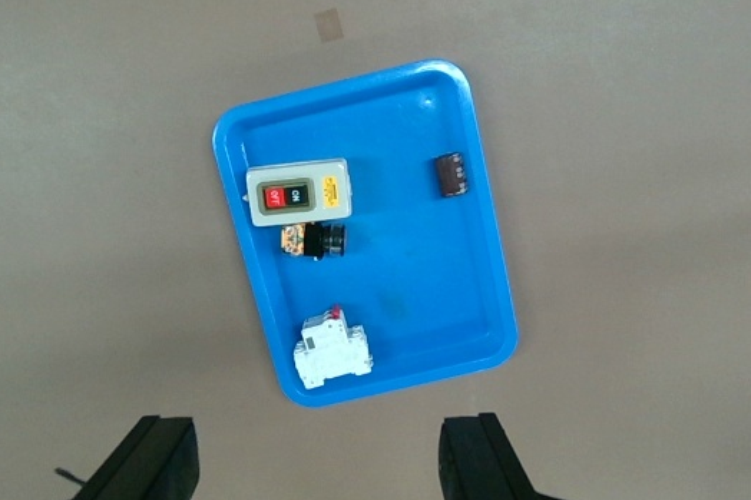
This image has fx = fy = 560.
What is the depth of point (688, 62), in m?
0.57
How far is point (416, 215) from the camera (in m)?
0.60
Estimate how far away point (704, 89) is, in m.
0.58
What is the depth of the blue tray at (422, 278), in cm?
59.4
